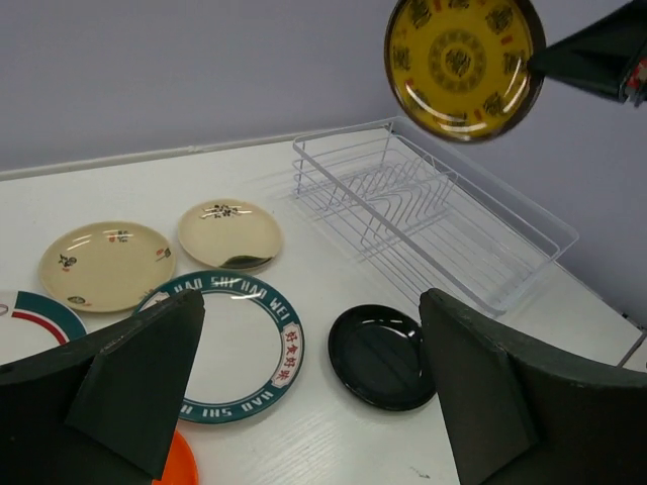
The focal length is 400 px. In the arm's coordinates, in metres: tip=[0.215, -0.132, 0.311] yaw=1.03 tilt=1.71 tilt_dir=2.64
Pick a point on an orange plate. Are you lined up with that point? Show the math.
Orange plate: at (180, 462)
Spot straight below the gripper: below the image
Error right in the image ≈ -0.058 m
Error up in the image ≈ 0.031 m
Image right, in the arm's axes = (cos(yaw), sin(yaw)) = (cos(1.03), sin(1.03)) = (0.515, 0.857)
Image up, in the arm's axes = (-sin(yaw), cos(yaw)) = (-0.857, 0.515)
Move = error right × image right + error up × image up = -0.058 × (0.515, 0.857) + 0.031 × (-0.857, 0.515) = (-0.056, -0.034) m
Target = tip + move = (0.215, -0.132) + (-0.056, -0.034) = (0.159, -0.166) m
Distance to move = √((-0.056)² + (-0.034)²) = 0.066 m
Lined up (within 0.02 m)? 0.066 ≥ 0.02, so no
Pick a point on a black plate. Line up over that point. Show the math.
Black plate: at (378, 358)
Spot straight below the gripper: below the image
Error right in the image ≈ 0.148 m
Error up in the image ≈ 0.172 m
Image right, in the arm's axes = (cos(yaw), sin(yaw)) = (cos(1.03), sin(1.03)) = (0.515, 0.857)
Image up, in the arm's axes = (-sin(yaw), cos(yaw)) = (-0.857, 0.515)
Move = error right × image right + error up × image up = 0.148 × (0.515, 0.857) + 0.172 × (-0.857, 0.515) = (-0.071, 0.215) m
Target = tip + move = (0.215, -0.132) + (-0.071, 0.215) = (0.144, 0.083) m
Distance to move = √((-0.071)² + 0.215²) = 0.226 m
Lined up to begin with (within 0.02 m)? 0.226 ≥ 0.02, so no
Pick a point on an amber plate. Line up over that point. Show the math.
Amber plate: at (457, 55)
Spot straight below the gripper: below the image
Error right in the image ≈ 0.114 m
Error up in the image ≈ 0.263 m
Image right, in the arm's axes = (cos(yaw), sin(yaw)) = (cos(1.03), sin(1.03)) = (0.515, 0.857)
Image up, in the arm's axes = (-sin(yaw), cos(yaw)) = (-0.857, 0.515)
Move = error right × image right + error up × image up = 0.114 × (0.515, 0.857) + 0.263 × (-0.857, 0.515) = (-0.167, 0.233) m
Target = tip + move = (0.215, -0.132) + (-0.167, 0.233) = (0.048, 0.101) m
Distance to move = √((-0.167)² + 0.233²) = 0.287 m
Lined up to begin with (within 0.02 m)? 0.287 ≥ 0.02, so no
